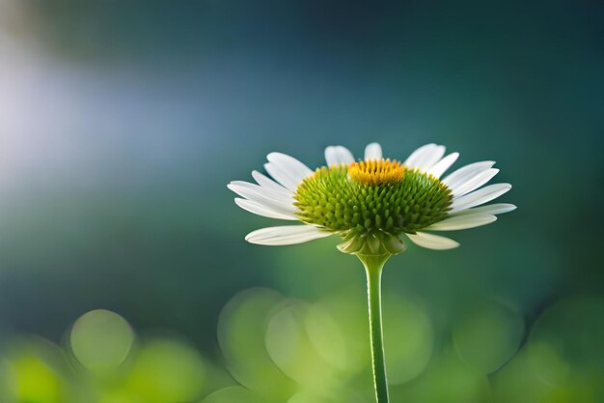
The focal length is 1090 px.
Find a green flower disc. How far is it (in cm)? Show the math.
Position in the image: (371, 202)
Opposite edges: (296, 202), (451, 202)
Size in the image = 451 - 296 = 155 px
Actual size: about 2.6 cm
Depth = focal length * actual size / size in the image = 1090 * 2.6 / 155 = 18.3 cm
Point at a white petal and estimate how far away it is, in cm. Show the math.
Position in the image: (286, 235)
Opposite edges: (245, 238), (330, 233)
Size in the image = sqrt((330 - 245)^2 + (238 - 233)^2) = 85 px
Actual size: about 1.4 cm
Depth = focal length * actual size / size in the image = 1090 * 1.4 / 85 = 18.0 cm
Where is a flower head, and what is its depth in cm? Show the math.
Position in the image: (371, 199)
Opposite edges: (236, 201), (512, 205)
Size in the image = sqrt((512 - 236)^2 + (205 - 201)^2) = 276 px
Actual size: about 4.7 cm
Depth = focal length * actual size / size in the image = 1090 * 4.7 / 276 = 18.6 cm
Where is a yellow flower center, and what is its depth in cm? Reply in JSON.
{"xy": [376, 171], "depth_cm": 19.1}
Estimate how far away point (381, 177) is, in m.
0.187
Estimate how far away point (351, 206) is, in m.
0.184
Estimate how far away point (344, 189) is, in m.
0.187
